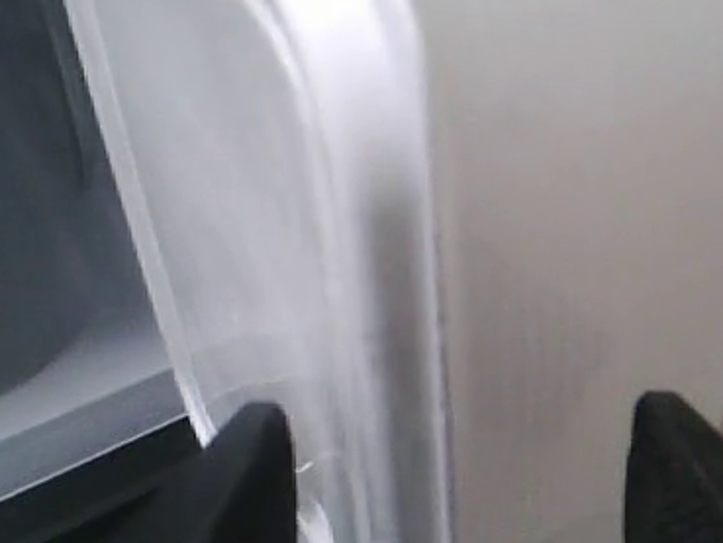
Operator: Guess how far the surface at <26, 520> is from the lens. Answer in a sentence.
Robot: In camera coordinates, the surface at <26, 520> has a depth of 11.8 inches.
Operator: Guess how far the surface at <153, 508> is from the lens. Answer in a sentence.
Robot: In camera coordinates, the surface at <153, 508> has a depth of 3.7 inches.
Operator: Guess how far the surface at <267, 542> is from the lens. Answer in a sentence.
Robot: In camera coordinates, the surface at <267, 542> has a depth of 4.5 inches.
Operator: Guess how far the surface at <55, 244> is from the lens. Answer in a sentence.
Robot: In camera coordinates, the surface at <55, 244> has a depth of 16.3 inches.
Operator: Guess how far the surface at <91, 406> is from the lens. Answer in a sentence.
Robot: In camera coordinates, the surface at <91, 406> has a depth of 12.5 inches.
Operator: Guess how far the surface at <157, 455> is from the lens. Answer in a sentence.
Robot: In camera coordinates, the surface at <157, 455> has a depth of 12.3 inches.
